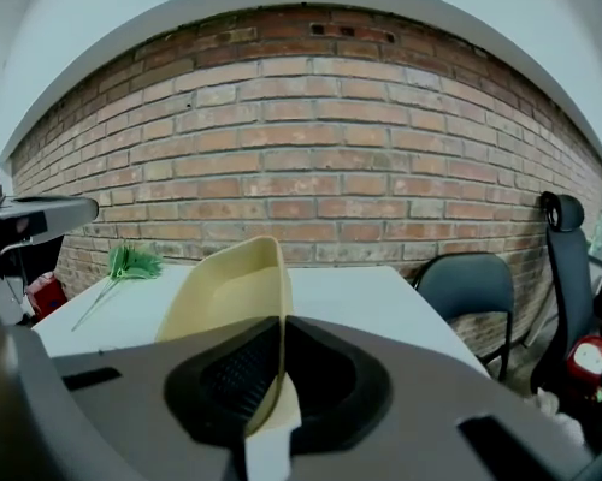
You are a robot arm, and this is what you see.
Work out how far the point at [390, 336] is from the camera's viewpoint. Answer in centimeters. ~25.9 centimeters
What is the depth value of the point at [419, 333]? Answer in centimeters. ~25.5 centimeters
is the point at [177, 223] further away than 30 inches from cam no
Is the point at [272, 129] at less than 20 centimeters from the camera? no
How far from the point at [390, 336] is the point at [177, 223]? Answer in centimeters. ~54.4 centimeters
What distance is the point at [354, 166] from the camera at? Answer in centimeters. ~39.5 centimeters
